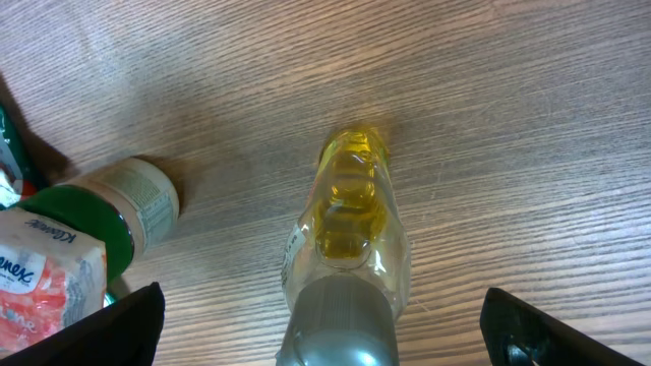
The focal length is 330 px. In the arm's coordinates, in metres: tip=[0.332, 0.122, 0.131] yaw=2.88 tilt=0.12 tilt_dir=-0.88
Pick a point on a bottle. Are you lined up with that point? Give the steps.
Bottle: at (344, 275)
Spot straight below the gripper: (321, 303)
Error right in the image: about 0.006 m
Error up in the image: about 0.008 m
Image right, in the arm's axes = (cos(yaw), sin(yaw)) = (cos(2.88), sin(2.88)) = (-0.966, 0.259)
Image up, in the arm's axes = (-sin(yaw), cos(yaw)) = (-0.259, -0.966)
Move = error right * image right + error up * image up = 0.006 * (-0.966, 0.259) + 0.008 * (-0.259, -0.966) = (-0.008, -0.006) m
Target = tip + move = (0.332, 0.122) + (-0.008, -0.006) = (0.324, 0.116) m
Distance to move = sqrt((-0.008)^2 + (-0.006)^2) = 0.010 m
Lined up (within 0.02 m)? 0.010 < 0.02, so yes
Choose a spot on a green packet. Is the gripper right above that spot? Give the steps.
Green packet: at (23, 181)
Spot straight below the gripper: (321, 303)
Error right in the image: about -0.230 m
Error up in the image: about -0.017 m (measured in the arm's xy plane; from this camera angle, the point appears above the landing spot)
Image right, in the arm's axes = (cos(yaw), sin(yaw)) = (cos(2.88), sin(2.88)) = (-0.966, 0.259)
Image up, in the arm's axes = (-sin(yaw), cos(yaw)) = (-0.259, -0.966)
Move = error right * image right + error up * image up = -0.230 * (-0.966, 0.259) + (-0.017) * (-0.259, -0.966) = (0.227, -0.043) m
Target = tip + move = (0.332, 0.122) + (0.227, -0.043) = (0.559, 0.079) m
Distance to move = sqrt(0.227^2 + (-0.043)^2) = 0.231 m
Lined up (within 0.02 m)? 0.231 >= 0.02, so no
